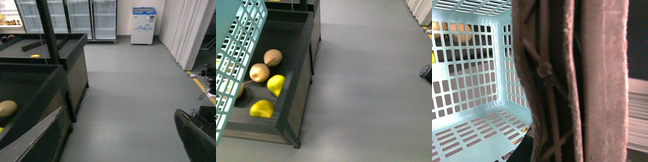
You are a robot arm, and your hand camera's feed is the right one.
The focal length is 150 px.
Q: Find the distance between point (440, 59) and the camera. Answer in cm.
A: 27.9 centimeters
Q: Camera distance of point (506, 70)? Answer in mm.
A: 351 millimeters
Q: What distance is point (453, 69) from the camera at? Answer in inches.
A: 11.6 inches
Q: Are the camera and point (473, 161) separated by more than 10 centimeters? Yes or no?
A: Yes
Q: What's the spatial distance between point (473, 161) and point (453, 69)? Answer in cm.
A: 17.2 centimeters
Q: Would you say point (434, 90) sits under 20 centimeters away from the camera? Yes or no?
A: No
